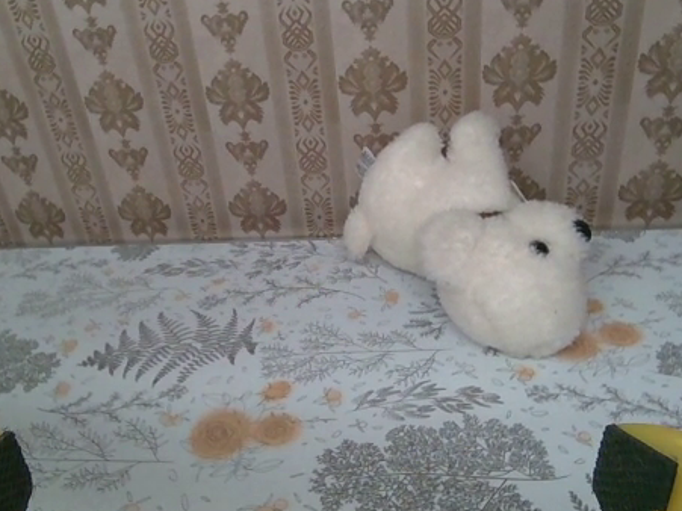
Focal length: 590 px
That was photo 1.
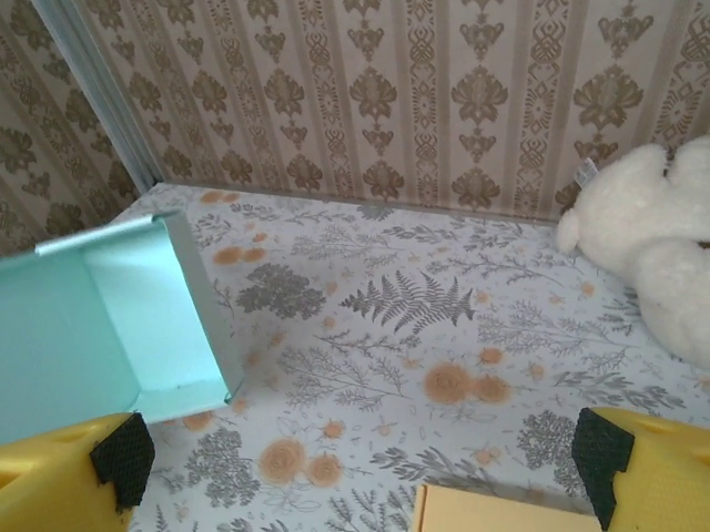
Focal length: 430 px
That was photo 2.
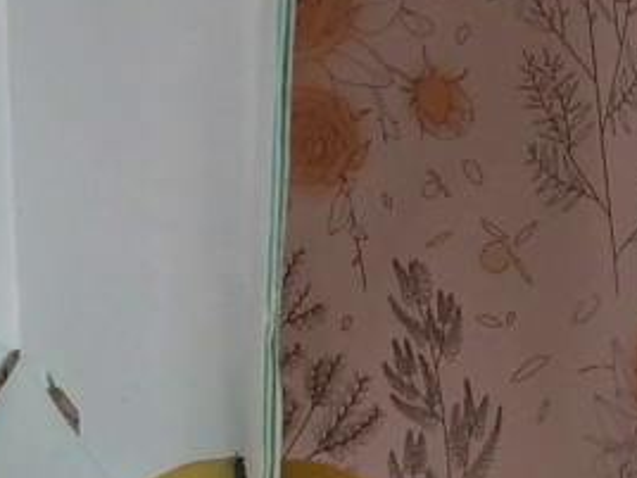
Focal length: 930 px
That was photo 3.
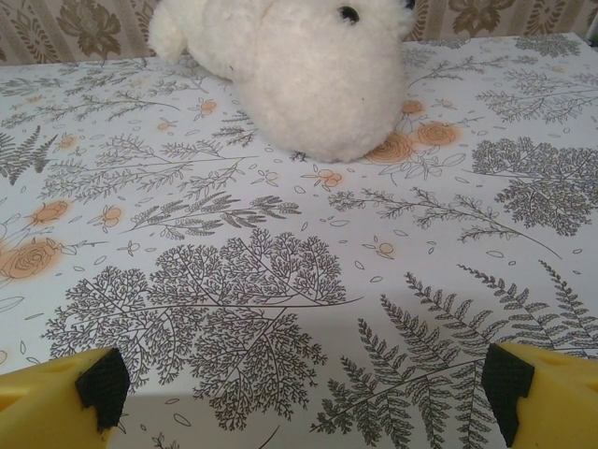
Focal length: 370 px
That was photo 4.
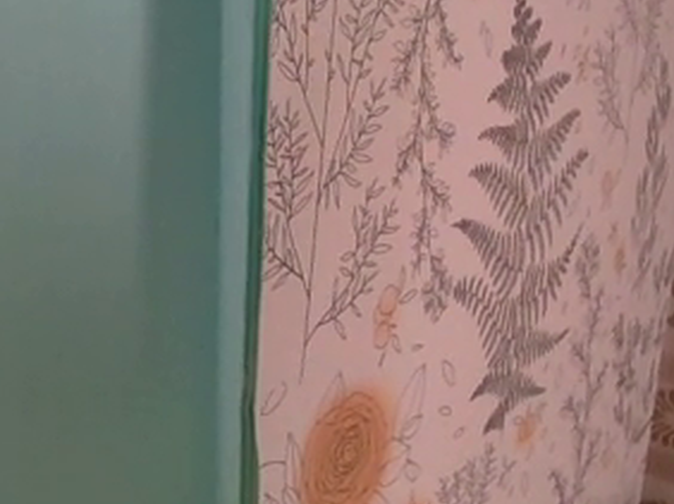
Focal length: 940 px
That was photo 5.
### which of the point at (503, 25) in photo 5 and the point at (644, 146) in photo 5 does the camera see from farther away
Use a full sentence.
Comparing the point at (644, 146) in photo 5 and the point at (503, 25) in photo 5, the more distant object is the point at (644, 146) in photo 5.

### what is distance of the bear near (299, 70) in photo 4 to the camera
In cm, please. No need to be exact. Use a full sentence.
The bear near (299, 70) in photo 4 sits 20 centimeters from the camera.

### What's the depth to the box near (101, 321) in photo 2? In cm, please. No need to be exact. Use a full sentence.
The image puts the box near (101, 321) in photo 2 at a depth of 35 centimeters.

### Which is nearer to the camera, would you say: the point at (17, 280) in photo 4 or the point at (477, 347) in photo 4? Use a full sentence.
In the comparison between the point at (17, 280) in photo 4 and the point at (477, 347) in photo 4, the closer to the camera is the point at (477, 347) in photo 4.

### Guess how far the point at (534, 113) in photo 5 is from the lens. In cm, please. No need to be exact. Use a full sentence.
The point at (534, 113) in photo 5 sits 34 centimeters from the camera.

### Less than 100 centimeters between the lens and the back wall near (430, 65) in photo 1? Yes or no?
yes

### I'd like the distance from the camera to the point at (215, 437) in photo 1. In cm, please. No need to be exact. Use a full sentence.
The distance from the camera to the point at (215, 437) in photo 1 is 43 centimeters.

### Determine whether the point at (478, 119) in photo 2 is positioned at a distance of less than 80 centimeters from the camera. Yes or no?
yes

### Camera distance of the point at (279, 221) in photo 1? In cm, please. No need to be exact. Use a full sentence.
Measured from the camera, the point at (279, 221) in photo 1 is 69 centimeters away.

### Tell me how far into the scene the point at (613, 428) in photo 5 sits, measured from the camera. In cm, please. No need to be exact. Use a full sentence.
Along the camera's viewing axis, the point at (613, 428) in photo 5 is 46 centimeters out.

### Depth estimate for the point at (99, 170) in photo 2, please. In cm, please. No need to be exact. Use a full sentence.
Relative to the camera, the point at (99, 170) in photo 2 sits at a depth of 79 centimeters.

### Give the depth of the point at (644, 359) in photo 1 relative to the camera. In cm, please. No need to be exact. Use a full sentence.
The distance from the camera to the point at (644, 359) in photo 1 comes out to 46 centimeters.

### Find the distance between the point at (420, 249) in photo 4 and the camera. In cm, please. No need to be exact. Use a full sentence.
The range from the camera to the point at (420, 249) in photo 4 is 20 centimeters.

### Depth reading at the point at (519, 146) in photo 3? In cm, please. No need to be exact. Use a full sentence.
The depth of the point at (519, 146) in photo 3 is 28 centimeters.

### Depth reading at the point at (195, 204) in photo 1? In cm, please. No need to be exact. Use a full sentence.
The point at (195, 204) in photo 1 sits 69 centimeters from the camera.

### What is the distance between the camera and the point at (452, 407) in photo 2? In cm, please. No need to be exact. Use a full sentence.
The point at (452, 407) in photo 2 appears at a camera distance of 41 centimeters.

